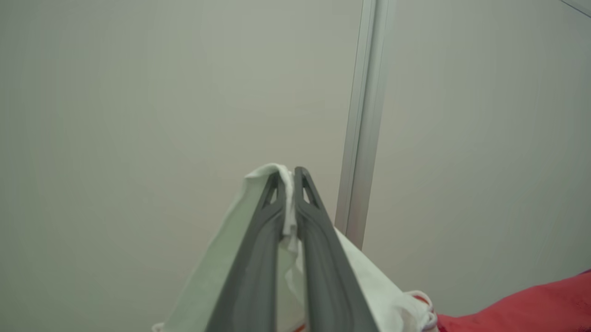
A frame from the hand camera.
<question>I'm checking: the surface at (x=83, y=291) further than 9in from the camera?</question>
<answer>yes</answer>
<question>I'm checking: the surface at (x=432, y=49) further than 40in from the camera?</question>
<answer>no</answer>
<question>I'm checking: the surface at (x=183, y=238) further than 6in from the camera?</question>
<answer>yes</answer>
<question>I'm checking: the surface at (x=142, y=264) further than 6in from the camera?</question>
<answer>yes</answer>
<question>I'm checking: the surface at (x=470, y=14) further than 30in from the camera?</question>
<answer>no</answer>
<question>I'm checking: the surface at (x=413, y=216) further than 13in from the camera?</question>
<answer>yes</answer>
